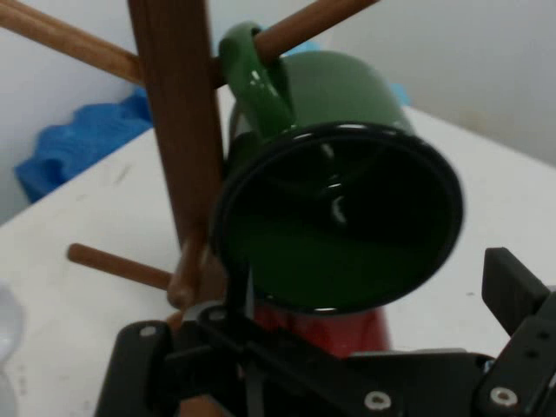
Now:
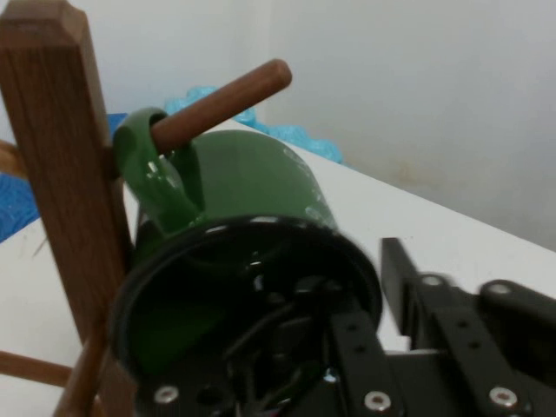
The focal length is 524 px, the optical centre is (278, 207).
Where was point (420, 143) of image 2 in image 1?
[493, 89]
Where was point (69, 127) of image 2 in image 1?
[184, 34]
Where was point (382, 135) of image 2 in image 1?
[452, 80]
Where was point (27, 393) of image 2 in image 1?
[112, 304]
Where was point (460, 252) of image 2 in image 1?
[530, 197]
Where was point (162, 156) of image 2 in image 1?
[263, 66]
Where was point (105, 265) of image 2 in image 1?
[205, 171]
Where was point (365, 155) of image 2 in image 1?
[432, 100]
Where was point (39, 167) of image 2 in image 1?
[155, 73]
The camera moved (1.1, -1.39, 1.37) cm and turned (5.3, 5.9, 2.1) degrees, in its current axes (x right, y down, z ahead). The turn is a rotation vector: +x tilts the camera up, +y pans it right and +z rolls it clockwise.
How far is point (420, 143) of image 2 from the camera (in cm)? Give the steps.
Match in image 1: (493, 89)
Lens distortion: small
With the camera's turn undone = (493, 89) rotated by (-5.3, -5.9, -2.1) degrees = (426, 136)
Shift in y = 136 - 143 = -7 px, too small to triangulate
Estimated depth ≈ 95.4 cm
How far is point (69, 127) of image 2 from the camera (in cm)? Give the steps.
Match in image 1: (184, 34)
Lens distortion: small
With the camera's turn undone = (184, 34) rotated by (-5.3, -5.9, -2.1) degrees = (125, 87)
Shift in x = 125 - 69 = 56 px
Pixels from centre = 125 - 278 = -153 px
Depth = (focal length · move right - pixels from centre · move ahead) / shift = (524 · 1.1 - (-153) · 1.37) / 56 = (576.4 - (-209.61)) / 56 = 786.01 / 56 = 14.0 cm
